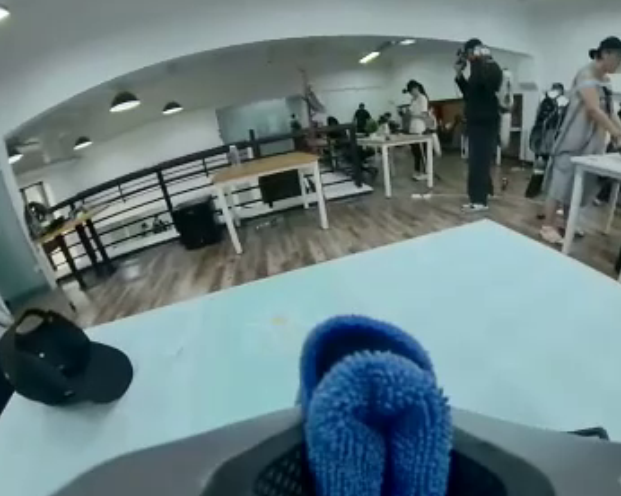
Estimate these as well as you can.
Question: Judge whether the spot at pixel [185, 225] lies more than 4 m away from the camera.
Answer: No

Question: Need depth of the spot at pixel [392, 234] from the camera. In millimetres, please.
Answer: 2412 mm

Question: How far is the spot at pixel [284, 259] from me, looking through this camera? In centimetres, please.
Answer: 237.2 cm

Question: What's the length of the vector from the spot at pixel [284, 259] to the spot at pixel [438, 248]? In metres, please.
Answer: 1.891 m

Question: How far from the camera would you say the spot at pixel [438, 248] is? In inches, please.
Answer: 21.8 in

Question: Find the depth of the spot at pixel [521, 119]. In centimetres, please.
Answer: 401.1 cm

